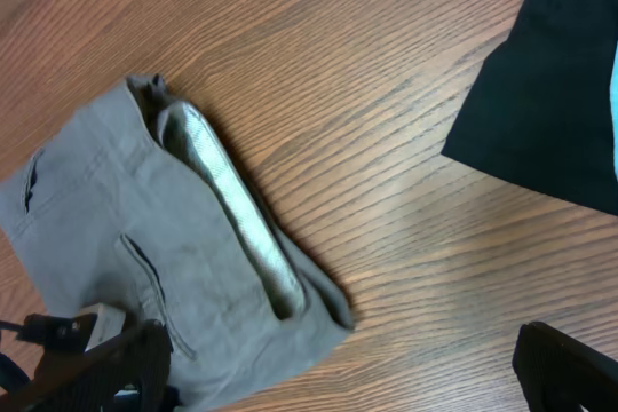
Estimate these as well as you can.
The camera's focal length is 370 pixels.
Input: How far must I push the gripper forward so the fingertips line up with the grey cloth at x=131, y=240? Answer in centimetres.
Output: 21.5
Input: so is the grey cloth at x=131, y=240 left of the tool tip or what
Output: Yes
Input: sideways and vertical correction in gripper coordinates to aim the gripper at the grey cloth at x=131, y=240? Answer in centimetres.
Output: 19.1 left, 9.6 down
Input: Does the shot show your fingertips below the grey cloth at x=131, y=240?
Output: Yes
